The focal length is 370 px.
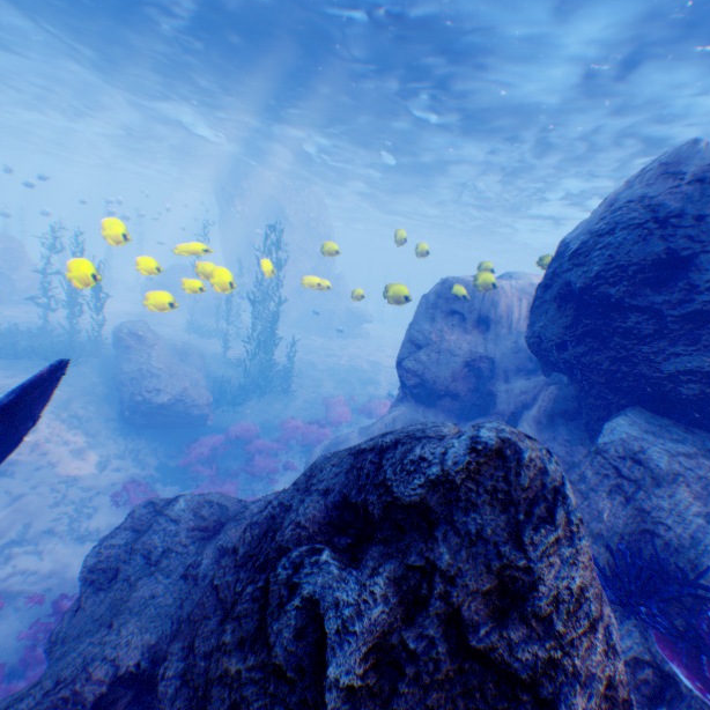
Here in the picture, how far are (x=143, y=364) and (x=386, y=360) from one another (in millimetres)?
17131

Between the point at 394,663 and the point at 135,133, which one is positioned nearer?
the point at 394,663

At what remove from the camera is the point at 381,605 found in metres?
1.88

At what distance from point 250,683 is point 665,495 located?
15.7 feet

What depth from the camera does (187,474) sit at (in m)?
13.6

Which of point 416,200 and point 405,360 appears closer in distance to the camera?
point 405,360

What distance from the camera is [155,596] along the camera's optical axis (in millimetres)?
3929

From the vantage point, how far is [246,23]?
38.0ft

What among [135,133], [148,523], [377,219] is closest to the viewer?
[148,523]

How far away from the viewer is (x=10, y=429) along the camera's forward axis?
175 inches

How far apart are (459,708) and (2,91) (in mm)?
35978

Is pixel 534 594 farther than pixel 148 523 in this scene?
No

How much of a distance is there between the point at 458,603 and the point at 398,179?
90.4ft

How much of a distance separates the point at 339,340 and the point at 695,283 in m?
28.7

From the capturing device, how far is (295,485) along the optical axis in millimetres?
3567

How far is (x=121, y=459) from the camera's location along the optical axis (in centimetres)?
1279

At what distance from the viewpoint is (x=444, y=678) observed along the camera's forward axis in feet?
5.82

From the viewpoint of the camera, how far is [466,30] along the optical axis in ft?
32.6

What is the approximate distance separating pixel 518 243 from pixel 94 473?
44.2 m

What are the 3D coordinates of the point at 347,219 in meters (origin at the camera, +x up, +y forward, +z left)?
(18.21, 49.75, 0.99)

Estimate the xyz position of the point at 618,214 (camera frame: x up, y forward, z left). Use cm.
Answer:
(197, 515, -369)

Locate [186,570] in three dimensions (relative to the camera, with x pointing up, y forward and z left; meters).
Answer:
(-2.36, 4.06, 1.84)

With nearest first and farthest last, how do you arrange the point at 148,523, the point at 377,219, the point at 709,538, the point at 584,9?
the point at 709,538 → the point at 148,523 → the point at 584,9 → the point at 377,219
